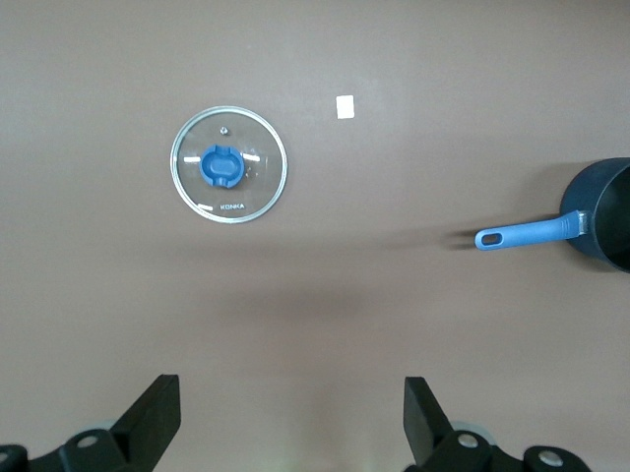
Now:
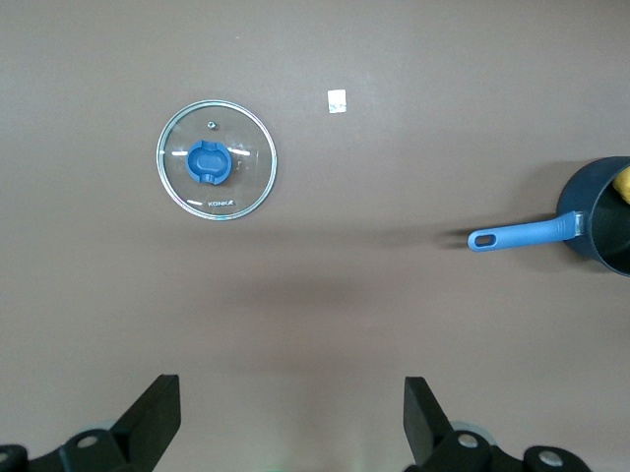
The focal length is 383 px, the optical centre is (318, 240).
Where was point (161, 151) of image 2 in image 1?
[175, 157]
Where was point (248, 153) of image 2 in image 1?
[258, 159]
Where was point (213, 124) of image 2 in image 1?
[225, 130]
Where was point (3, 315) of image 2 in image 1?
[18, 318]
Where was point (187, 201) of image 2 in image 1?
[199, 204]
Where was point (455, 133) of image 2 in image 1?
[459, 136]
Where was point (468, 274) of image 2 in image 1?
[474, 274]
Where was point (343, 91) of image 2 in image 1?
[350, 97]
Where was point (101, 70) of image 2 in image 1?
[117, 79]
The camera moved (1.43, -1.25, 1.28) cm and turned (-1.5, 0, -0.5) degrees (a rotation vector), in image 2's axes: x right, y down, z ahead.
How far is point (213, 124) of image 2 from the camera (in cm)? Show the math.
In image 1: (225, 130)
Lens distortion: small
With the camera's turn undone = (225, 130) rotated by (1.5, 0, 0.5) degrees = (225, 118)
Shift in x = 225 − 213 = 12 px
Pixels from centre = 225 − 318 = -93 px
Depth = (focal length × move right − pixels from centre × move ahead) ÷ shift = (383 × 1.43 − (-93) × 1.28) ÷ 12 = (547.69 − (-119.04)) ÷ 12 = 666.73 ÷ 12 = 55.6 cm
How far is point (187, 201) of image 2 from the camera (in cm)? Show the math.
In image 1: (199, 204)
Lens distortion: small
With the camera's turn undone = (199, 204) rotated by (1.5, 0, 0.5) degrees = (199, 193)
Shift in x = 199 − 187 = 12 px
Pixels from centre = 199 − 318 = -119 px
Depth = (focal length × move right − pixels from centre × move ahead) ÷ shift = (383 × 1.43 − (-119) × 1.28) ÷ 12 = (547.69 − (-152.32)) ÷ 12 = 700.01 ÷ 12 = 58.3 cm
